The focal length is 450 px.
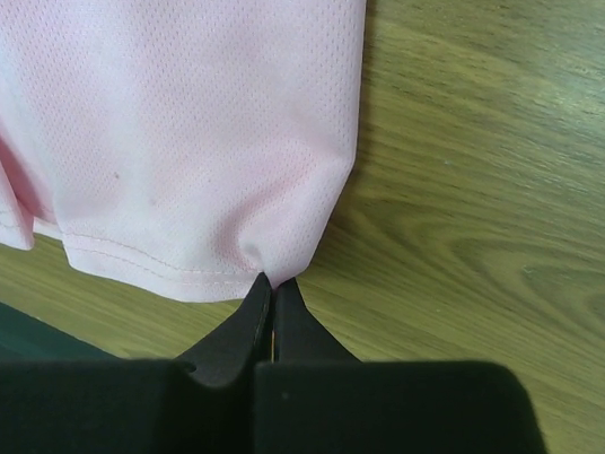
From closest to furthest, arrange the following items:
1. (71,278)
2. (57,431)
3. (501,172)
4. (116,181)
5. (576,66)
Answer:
(57,431) < (576,66) < (501,172) < (116,181) < (71,278)

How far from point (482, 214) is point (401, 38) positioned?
5.1 centimetres

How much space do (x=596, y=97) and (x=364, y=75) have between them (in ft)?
0.160

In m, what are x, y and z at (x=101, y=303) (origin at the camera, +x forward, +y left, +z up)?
(0.230, 0.105, -0.040)

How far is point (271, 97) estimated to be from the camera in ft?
0.373

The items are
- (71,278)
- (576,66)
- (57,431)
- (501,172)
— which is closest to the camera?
(57,431)

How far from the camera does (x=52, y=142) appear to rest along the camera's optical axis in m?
0.148

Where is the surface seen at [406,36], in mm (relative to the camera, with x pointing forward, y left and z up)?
(96, -22, 41)

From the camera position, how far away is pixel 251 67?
0.361 feet

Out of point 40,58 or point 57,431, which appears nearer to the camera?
point 57,431

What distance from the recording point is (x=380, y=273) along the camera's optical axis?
147mm

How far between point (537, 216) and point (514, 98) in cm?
3.4

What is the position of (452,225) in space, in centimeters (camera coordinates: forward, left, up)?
(12.5, -4.2, 0.0)

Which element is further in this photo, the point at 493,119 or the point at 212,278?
the point at 212,278

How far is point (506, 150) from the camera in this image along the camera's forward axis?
0.106 m

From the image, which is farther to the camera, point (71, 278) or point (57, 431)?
point (71, 278)

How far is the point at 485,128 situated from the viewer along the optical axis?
0.341ft

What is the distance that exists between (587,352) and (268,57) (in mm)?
132

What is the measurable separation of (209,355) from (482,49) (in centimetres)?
8.2

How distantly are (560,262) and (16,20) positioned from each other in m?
0.164

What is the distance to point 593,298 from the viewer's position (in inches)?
5.01

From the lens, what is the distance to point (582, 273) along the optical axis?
12.2 cm

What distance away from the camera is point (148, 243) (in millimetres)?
166
